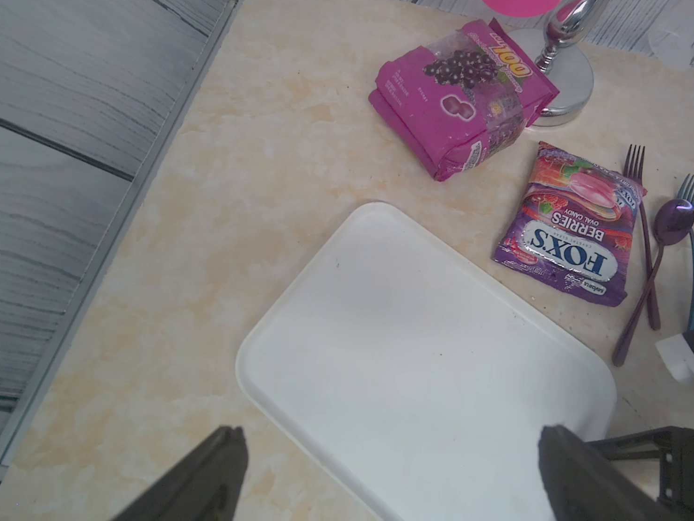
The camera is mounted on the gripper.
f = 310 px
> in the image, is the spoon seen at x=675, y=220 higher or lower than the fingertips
higher
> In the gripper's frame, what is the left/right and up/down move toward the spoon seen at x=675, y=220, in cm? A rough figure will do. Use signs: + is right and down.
33, 4
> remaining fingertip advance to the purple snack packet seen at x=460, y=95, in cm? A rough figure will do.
29
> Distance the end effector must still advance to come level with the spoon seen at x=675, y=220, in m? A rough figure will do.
0.26
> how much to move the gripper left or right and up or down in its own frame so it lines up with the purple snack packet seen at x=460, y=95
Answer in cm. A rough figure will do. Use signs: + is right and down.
8, -8
